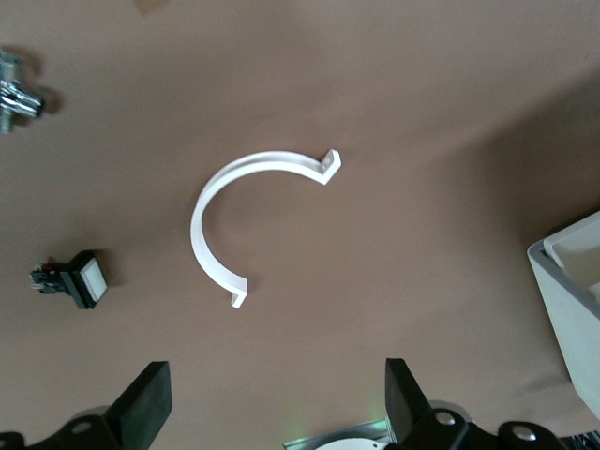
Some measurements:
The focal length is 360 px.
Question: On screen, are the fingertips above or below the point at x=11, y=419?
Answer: In the frame, the fingertips are above the point at x=11, y=419.

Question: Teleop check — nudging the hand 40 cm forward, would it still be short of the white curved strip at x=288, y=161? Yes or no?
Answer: no

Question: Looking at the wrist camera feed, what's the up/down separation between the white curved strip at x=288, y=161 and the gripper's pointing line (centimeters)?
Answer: The up/down move of the end effector in its own frame that lines it up with the white curved strip at x=288, y=161 is 10.8 cm up.

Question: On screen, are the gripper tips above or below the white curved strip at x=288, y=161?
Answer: The gripper tips appear below the white curved strip at x=288, y=161 in the picture.

